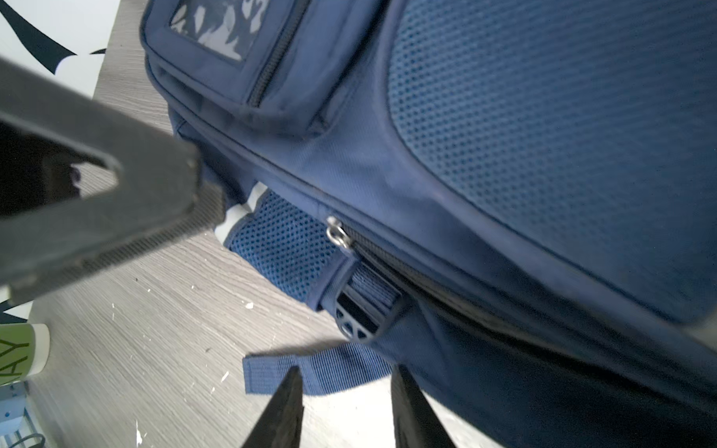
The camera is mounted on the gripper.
quick check: the silver zip slider seen at (x=338, y=234) or the blue strap seen at (x=314, y=372) closer to cam?
The silver zip slider

Roughly how far is the silver zip slider seen at (x=338, y=234) from the surface at (x=371, y=60) in the actual scene?
About 6.7 centimetres

Distance from the blue strap seen at (x=314, y=372) to the surface at (x=565, y=16)?
About 19.0 centimetres

